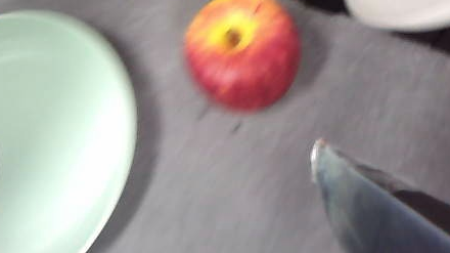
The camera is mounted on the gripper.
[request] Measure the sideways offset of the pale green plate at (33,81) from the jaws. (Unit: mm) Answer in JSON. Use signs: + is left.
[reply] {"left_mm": 97}
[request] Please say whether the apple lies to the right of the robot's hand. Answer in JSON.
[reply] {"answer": true}
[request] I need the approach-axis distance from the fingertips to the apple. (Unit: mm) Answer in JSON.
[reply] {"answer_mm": 136}
